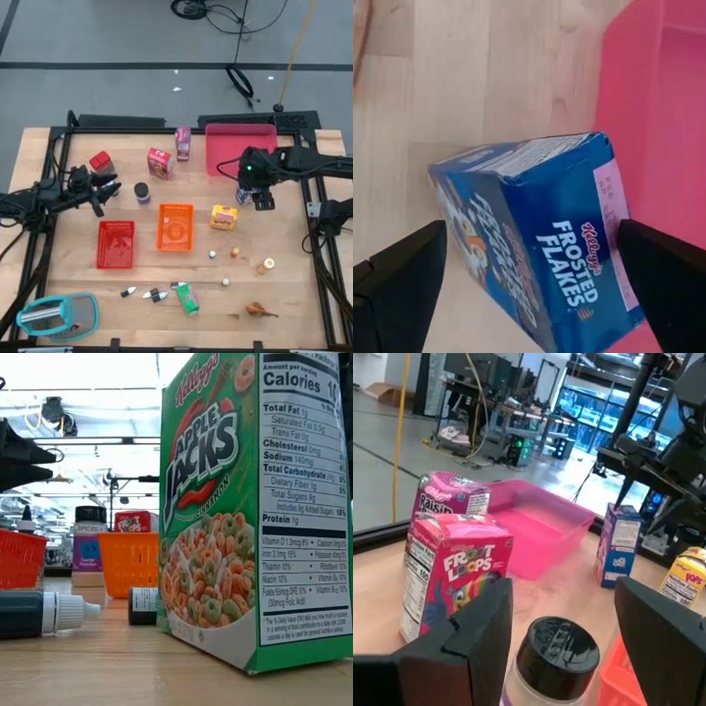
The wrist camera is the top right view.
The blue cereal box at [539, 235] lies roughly 1.4 centimeters from the fingertips.
